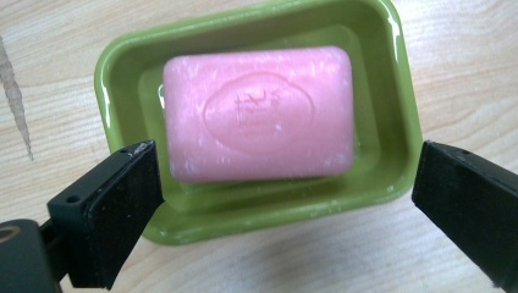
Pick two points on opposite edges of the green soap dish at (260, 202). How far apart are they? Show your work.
Real size ≈ 12.5 cm
Opposite edges: (109, 146), (412, 86)
Size in pixels = √((412 − 109)² + (146 − 86)²) = 309 px
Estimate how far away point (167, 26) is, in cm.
10.7
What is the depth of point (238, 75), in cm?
10.3
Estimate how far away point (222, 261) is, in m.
0.15
